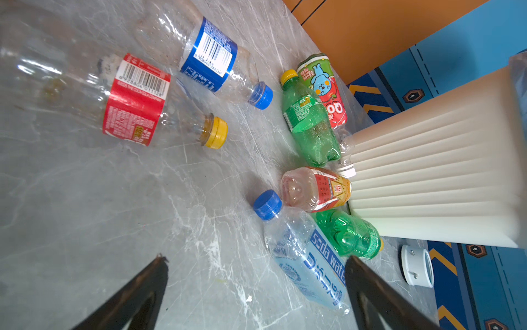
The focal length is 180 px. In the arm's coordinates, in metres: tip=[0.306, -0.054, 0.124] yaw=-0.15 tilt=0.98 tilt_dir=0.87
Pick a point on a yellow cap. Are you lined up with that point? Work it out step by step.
Yellow cap: pixel (220, 127)
Going straight down, the gripper lands at: (183, 250)
Offset right in the picture ≈ 0.008 m
Offset up in the picture ≈ 0.105 m
Picture right, in the arm's axes = (cos(yaw), sin(yaw)) = (cos(-0.15), sin(-0.15)) = (0.989, -0.149)
Picture up, in the arm's axes = (-sin(yaw), cos(yaw)) = (0.149, 0.989)
Move = offset right * picture right + offset up * picture up = 0.008 * (0.989, -0.149) + 0.105 * (0.149, 0.989) = (0.024, 0.103) m
New position = tip + move = (0.306, -0.054) + (0.024, 0.103) = (0.330, 0.049) m
Length of the move = sqrt(0.024^2 + 0.103^2) = 0.106 m
Lined up (within 0.02 m)? 0.106 >= 0.02, so no
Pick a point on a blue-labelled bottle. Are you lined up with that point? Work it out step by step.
Blue-labelled bottle: pixel (178, 37)
Going straight down, the gripper lands at: (183, 250)
Offset right in the picture ≈ -0.041 m
Offset up in the picture ≈ 0.174 m
Picture right, in the arm's axes = (cos(yaw), sin(yaw)) = (cos(-0.15), sin(-0.15)) = (0.989, -0.149)
Picture up, in the arm's axes = (-sin(yaw), cos(yaw)) = (0.149, 0.989)
Move = offset right * picture right + offset up * picture up = -0.041 * (0.989, -0.149) + 0.174 * (0.149, 0.989) = (-0.015, 0.178) m
New position = tip + move = (0.306, -0.054) + (-0.015, 0.178) = (0.291, 0.124) m
Length of the move = sqrt((-0.015)^2 + 0.178^2) = 0.179 m
Lined up (within 0.02 m)? 0.179 >= 0.02, so no
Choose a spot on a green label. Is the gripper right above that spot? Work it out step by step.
Green label: pixel (297, 112)
Going straight down, the gripper lands at: (183, 250)
Offset right in the picture ≈ 0.138 m
Offset up in the picture ≈ 0.175 m
Picture right, in the arm's axes = (cos(yaw), sin(yaw)) = (cos(-0.15), sin(-0.15)) = (0.989, -0.149)
Picture up, in the arm's axes = (-sin(yaw), cos(yaw)) = (0.149, 0.989)
Move = offset right * picture right + offset up * picture up = 0.138 * (0.989, -0.149) + 0.175 * (0.149, 0.989) = (0.163, 0.153) m
New position = tip + move = (0.306, -0.054) + (0.163, 0.153) = (0.469, 0.099) m
Length of the move = sqrt(0.163^2 + 0.153^2) = 0.224 m
Lined up (within 0.02 m)? 0.224 >= 0.02, so no
